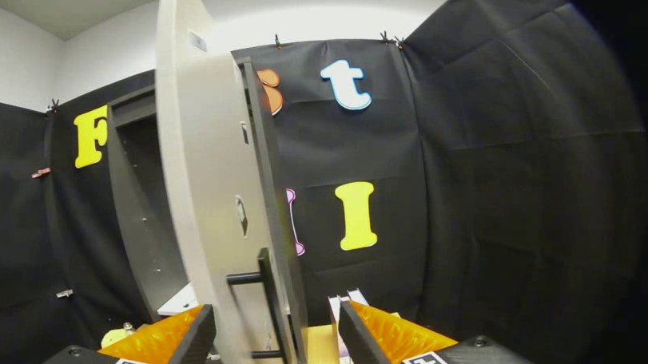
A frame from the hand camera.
<question>How far off is the shoe cabinet located at column 142, row 217 from the point at column 467, row 243?
A. 1.033 m
B. 0.497 m
C. 2.151 m</question>
<answer>A</answer>
<question>Between the point at column 382, row 205 and the shoe cabinet located at column 142, row 217, which is further from where the shot was taken?
A. the point at column 382, row 205
B. the shoe cabinet located at column 142, row 217</question>
<answer>A</answer>
<question>What's the camera depth reading for the point at column 98, row 263?
A. 0.731 m
B. 0.210 m
C. 0.391 m</question>
<answer>A</answer>
<question>Depth of the point at column 438, row 212 from the viewer?
A. 0.959 m
B. 1.573 m
C. 0.585 m</question>
<answer>A</answer>
<question>What's the distance to the point at column 261, row 3 from the camera position?
A. 0.534 m
B. 0.963 m</question>
<answer>B</answer>
<question>From the point at column 438, row 212, how far is the point at column 85, row 282?
A. 1.093 m
B. 1.538 m
C. 2.165 m</question>
<answer>B</answer>
<question>How far into the scene is the point at column 448, row 178, counting from the camera?
A. 0.434 m
B. 0.207 m
C. 0.909 m</question>
<answer>C</answer>
<question>What is the true 3D distance from the point at column 382, row 205 to the point at column 261, row 3?
A. 1.764 m
B. 1.205 m</question>
<answer>B</answer>
